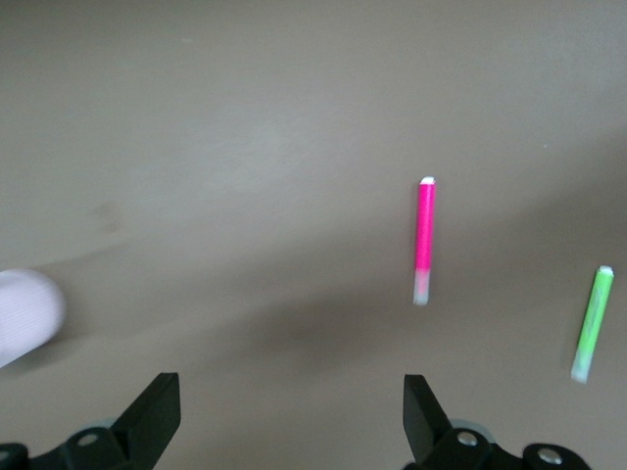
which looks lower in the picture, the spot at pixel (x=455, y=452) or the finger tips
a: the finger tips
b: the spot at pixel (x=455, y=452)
b
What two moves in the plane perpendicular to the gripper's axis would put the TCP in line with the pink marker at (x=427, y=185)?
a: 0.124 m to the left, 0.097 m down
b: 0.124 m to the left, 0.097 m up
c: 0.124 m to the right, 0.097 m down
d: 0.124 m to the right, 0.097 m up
d
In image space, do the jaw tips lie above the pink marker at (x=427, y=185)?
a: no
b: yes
a
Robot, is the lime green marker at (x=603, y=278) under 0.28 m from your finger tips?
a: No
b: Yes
a
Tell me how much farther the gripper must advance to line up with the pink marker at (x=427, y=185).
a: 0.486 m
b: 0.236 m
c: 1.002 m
b
